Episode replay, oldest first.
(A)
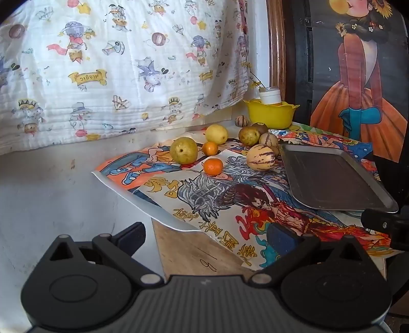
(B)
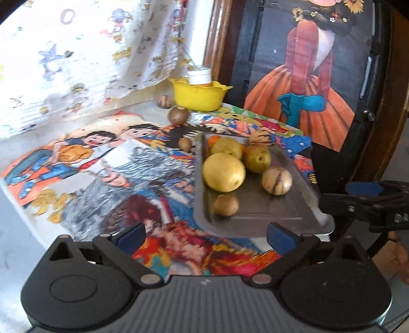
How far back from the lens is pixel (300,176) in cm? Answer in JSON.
{"result_cm": 33}
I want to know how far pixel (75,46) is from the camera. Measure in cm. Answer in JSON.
{"result_cm": 21}
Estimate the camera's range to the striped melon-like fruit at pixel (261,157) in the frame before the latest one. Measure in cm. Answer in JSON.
{"result_cm": 32}
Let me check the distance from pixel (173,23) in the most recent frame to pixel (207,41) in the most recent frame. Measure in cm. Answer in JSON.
{"result_cm": 21}
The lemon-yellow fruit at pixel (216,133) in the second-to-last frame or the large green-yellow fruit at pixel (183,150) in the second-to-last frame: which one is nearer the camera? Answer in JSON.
{"result": "large green-yellow fruit"}
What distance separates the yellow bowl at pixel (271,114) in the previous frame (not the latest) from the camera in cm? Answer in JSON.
{"result_cm": 61}
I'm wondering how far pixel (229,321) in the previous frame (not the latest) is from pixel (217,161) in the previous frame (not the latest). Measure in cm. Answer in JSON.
{"result_cm": 29}
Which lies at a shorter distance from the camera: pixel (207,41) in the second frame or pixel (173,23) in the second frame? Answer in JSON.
{"result": "pixel (173,23) in the second frame"}
